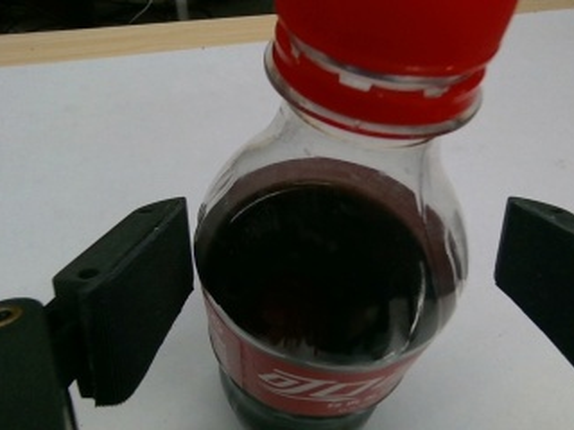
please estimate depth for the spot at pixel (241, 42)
~38.9 cm

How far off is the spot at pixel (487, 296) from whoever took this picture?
~19.9 cm

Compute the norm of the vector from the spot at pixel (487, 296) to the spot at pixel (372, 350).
~15.0 cm

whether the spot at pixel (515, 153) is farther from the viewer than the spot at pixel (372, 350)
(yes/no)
Yes

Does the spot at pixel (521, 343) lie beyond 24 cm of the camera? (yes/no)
No

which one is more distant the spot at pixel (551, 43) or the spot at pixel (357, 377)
The spot at pixel (551, 43)

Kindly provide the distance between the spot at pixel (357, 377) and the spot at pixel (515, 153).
~26.2 cm

